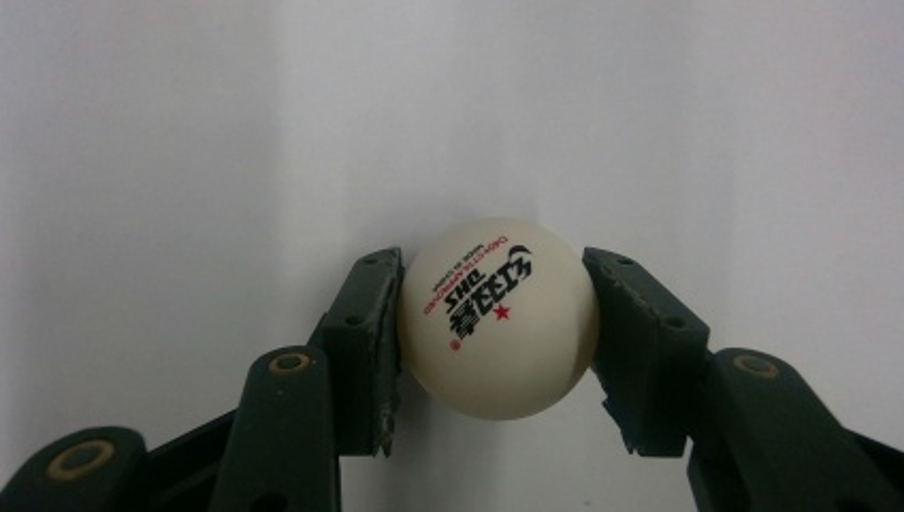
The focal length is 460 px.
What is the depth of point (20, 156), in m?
0.103
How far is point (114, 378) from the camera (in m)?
0.109
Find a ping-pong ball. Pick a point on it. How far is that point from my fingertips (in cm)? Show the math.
Where the fingertips would meet: pixel (491, 286), depth ≈ 11.4 cm
Ping-pong ball: pixel (497, 306), depth ≈ 6.7 cm
Ahead = object depth − fingertip depth = 6.7 − 11.4 = -4.7 cm
Right of the fingertips ≈ -0.3 cm
Down from the fingertips ≈ 0.0 cm
Total distance = √(ahead² + right² + down²) = √((-4.7)² + (-0.3)² + 0.0²) = 4.7 cm
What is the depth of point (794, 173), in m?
0.135
